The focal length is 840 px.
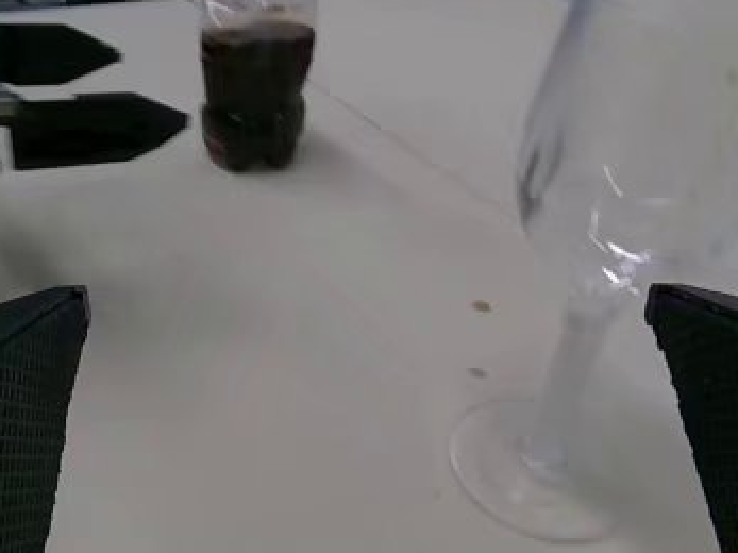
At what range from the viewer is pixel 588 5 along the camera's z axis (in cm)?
22.0

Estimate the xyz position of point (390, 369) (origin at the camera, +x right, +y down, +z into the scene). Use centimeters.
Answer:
(0.9, 3.9, 35.8)

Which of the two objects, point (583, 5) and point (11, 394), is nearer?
point (11, 394)

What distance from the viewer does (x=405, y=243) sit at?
439mm

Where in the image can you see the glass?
(636, 192)

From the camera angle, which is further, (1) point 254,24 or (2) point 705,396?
(1) point 254,24

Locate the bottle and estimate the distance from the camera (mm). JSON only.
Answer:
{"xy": [256, 41], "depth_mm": 437}

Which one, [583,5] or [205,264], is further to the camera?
[205,264]

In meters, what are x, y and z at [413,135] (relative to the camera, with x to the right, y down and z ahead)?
(0.029, -0.092, 0.544)

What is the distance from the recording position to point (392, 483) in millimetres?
308

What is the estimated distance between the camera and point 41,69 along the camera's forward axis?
35.4 cm

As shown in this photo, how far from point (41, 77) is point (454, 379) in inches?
8.80

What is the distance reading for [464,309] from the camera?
39.7 cm

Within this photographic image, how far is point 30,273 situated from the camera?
383 mm

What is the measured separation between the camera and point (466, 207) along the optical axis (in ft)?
1.563

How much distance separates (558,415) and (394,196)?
0.198 metres

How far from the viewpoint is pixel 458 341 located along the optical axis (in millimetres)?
378

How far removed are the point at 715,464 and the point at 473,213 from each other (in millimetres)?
382
